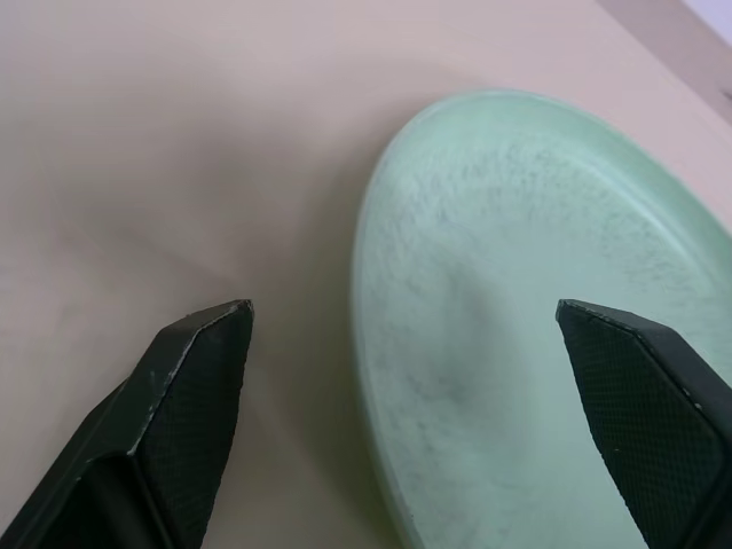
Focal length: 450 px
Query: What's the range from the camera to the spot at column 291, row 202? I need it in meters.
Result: ~0.124 m
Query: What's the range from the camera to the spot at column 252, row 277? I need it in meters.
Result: ~0.108 m
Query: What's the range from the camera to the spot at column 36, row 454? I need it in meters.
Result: ~0.079 m
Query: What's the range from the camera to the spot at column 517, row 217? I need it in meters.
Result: ~0.161 m
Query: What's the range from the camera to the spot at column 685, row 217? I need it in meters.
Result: ~0.205 m
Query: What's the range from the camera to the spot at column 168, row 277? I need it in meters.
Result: ~0.099 m
